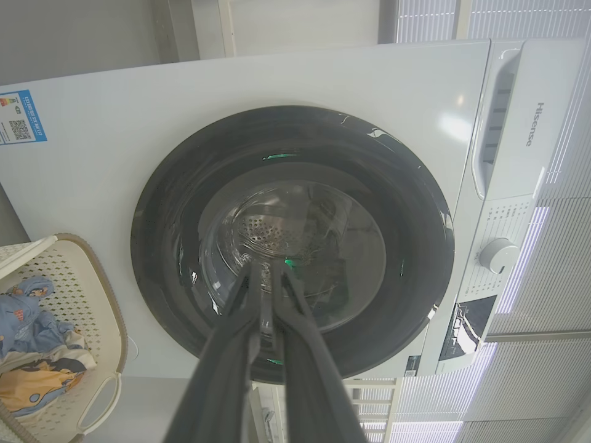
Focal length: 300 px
point-to-point distance the door seen at <162, 247>–the dial seen at <497, 255>: 48.2 cm
distance from camera to the door seen at <162, 247>: 42.3 cm
closer to viewer the spot at pixel <261, 109> vs the spot at pixel <482, 281>: the spot at pixel <261, 109>
line length the spot at pixel <363, 356> to the spot at pixel <482, 281>: 22.4 cm
more distant of the spot at pixel <170, 115> / the dial seen at <497, 255>: the dial seen at <497, 255>
the spot at pixel <363, 356> depth (from camera): 51.7 cm
viewer distance to the spot at pixel <212, 268>: 49.9 cm
lens-to-spot at pixel <16, 55> distance: 44.8 cm
